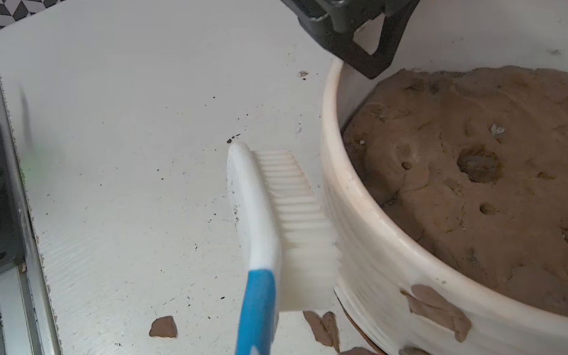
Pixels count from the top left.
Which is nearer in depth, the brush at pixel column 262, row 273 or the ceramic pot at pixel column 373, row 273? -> The brush.
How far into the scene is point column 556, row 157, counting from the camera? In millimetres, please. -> 252 millimetres.
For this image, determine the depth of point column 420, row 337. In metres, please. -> 0.212 metres.
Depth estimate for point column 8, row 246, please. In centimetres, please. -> 32.8 centimetres.
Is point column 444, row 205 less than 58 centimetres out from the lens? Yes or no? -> Yes.
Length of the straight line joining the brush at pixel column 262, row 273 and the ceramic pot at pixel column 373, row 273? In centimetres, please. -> 11.1 centimetres.
